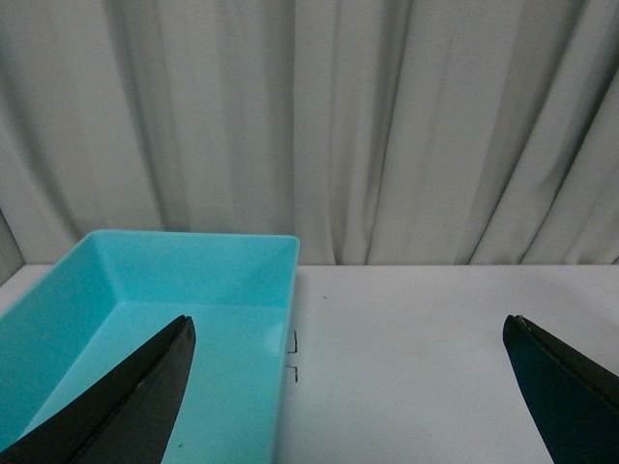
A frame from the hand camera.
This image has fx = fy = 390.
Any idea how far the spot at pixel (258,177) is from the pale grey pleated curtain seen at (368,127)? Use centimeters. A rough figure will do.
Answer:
14 centimeters.
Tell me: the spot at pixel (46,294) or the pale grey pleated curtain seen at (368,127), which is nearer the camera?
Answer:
The spot at pixel (46,294).
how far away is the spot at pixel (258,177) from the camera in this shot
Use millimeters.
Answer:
479 millimeters.
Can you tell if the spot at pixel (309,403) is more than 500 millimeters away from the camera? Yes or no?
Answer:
No.
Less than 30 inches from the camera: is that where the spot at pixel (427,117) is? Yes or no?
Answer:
Yes.
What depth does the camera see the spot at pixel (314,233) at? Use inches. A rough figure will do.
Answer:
21 inches.
